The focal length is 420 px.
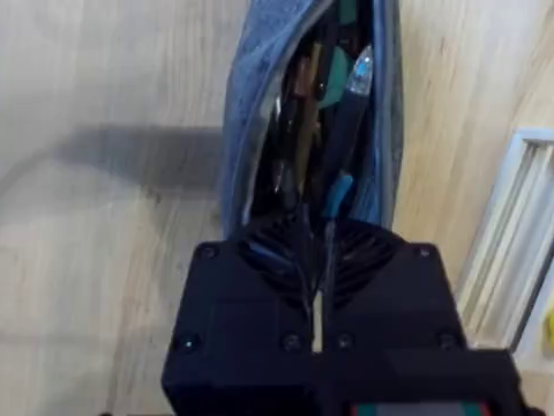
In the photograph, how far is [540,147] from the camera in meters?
0.32

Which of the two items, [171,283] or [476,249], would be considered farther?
[476,249]

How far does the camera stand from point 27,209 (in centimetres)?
27.0

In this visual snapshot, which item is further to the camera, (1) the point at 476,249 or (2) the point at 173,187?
(1) the point at 476,249

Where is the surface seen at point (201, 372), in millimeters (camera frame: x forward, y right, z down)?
(106, -18, 40)

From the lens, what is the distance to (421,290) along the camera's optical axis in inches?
4.96

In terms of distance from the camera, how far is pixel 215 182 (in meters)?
0.29

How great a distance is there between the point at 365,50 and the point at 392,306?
0.15 metres

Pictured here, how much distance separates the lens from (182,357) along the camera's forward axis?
0.11 meters

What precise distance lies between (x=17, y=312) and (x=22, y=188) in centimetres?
7.8

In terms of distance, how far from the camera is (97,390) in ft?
0.99

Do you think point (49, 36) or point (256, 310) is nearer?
point (256, 310)

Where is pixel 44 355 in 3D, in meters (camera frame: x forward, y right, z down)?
(0.288, -0.149, 0.095)

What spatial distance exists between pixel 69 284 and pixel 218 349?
0.21m

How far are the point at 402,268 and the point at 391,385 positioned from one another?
47 millimetres

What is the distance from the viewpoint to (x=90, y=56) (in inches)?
10.37

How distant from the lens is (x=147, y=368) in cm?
30.6
